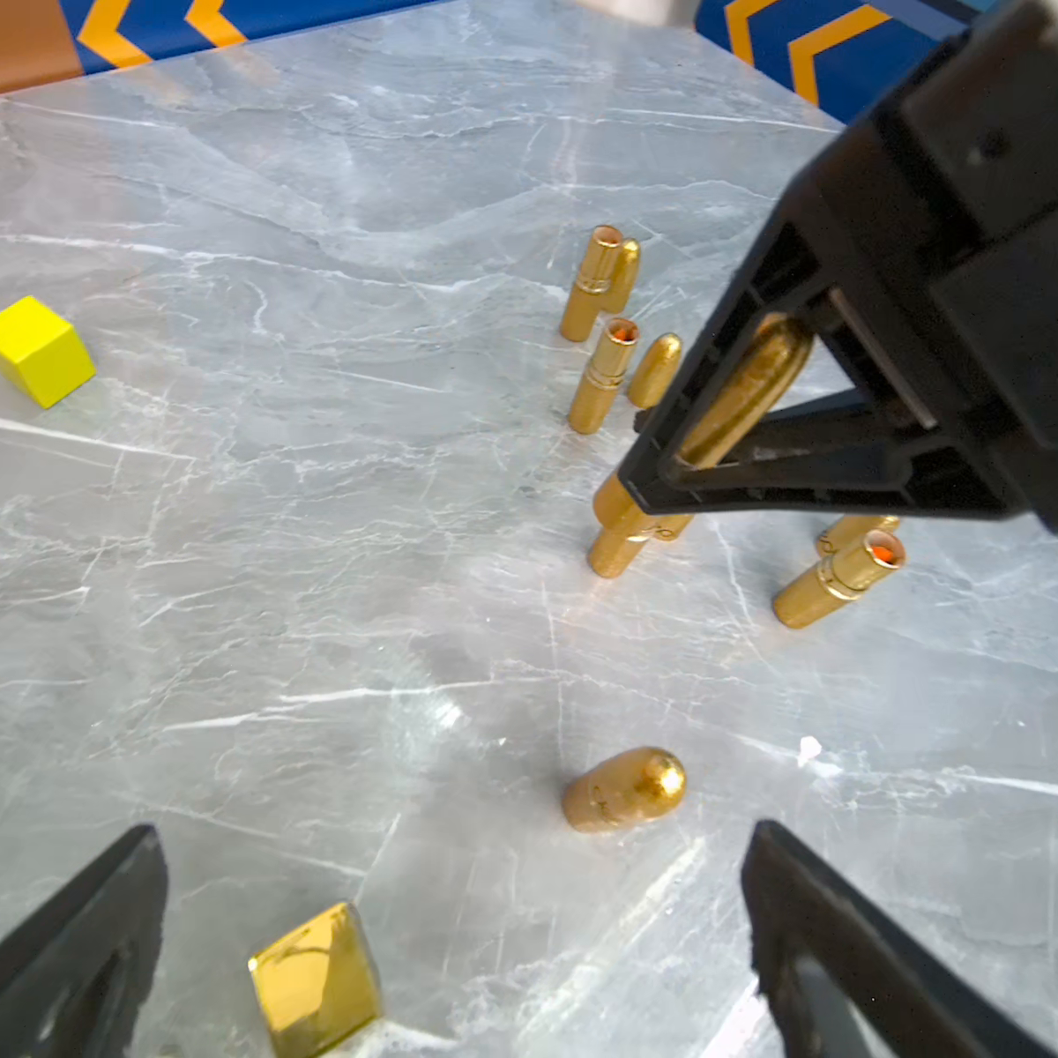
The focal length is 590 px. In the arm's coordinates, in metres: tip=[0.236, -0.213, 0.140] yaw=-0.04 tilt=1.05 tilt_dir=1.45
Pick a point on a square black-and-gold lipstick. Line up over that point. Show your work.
Square black-and-gold lipstick: at (316, 977)
Going straight down, the gripper lands at: (409, 893)
Offset right in the picture ≈ -0.024 m
Offset up in the picture ≈ -0.018 m
Picture right, in the arm's axes = (cos(yaw), sin(yaw)) = (cos(-0.04), sin(-0.04)) = (0.999, -0.040)
Picture up, in the arm's axes = (-sin(yaw), cos(yaw)) = (0.040, 0.999)
Move = offset right × picture right + offset up × picture up = -0.024 × (0.999, -0.040) + (-0.018) × (0.040, 0.999) = (-0.025, -0.017) m
Target = tip + move = (0.236, -0.213) + (-0.025, -0.017) = (0.211, -0.230) m
Length of the move = √((-0.025)² + (-0.017)²) = 0.030 m
Lined up to begin with (within 0.02 m)? 0.030 ≥ 0.02, so no
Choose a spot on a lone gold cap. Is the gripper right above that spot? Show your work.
Lone gold cap: at (624, 790)
Going straight down, the gripper lands at: (409, 893)
Offset right in the picture ≈ 0.058 m
Offset up in the picture ≈ 0.022 m
Picture right, in the arm's axes = (cos(yaw), sin(yaw)) = (cos(-0.04), sin(-0.04)) = (0.999, -0.040)
Picture up, in the arm's axes = (-sin(yaw), cos(yaw)) = (0.040, 0.999)
Move = offset right × picture right + offset up × picture up = 0.058 × (0.999, -0.040) + 0.022 × (0.040, 0.999) = (0.059, 0.020) m
Target = tip + move = (0.236, -0.213) + (0.059, 0.020) = (0.295, -0.193) m
Length of the move = √(0.059² + 0.020²) = 0.062 m
Lined up (within 0.02 m)? 0.062 ≥ 0.02, so no
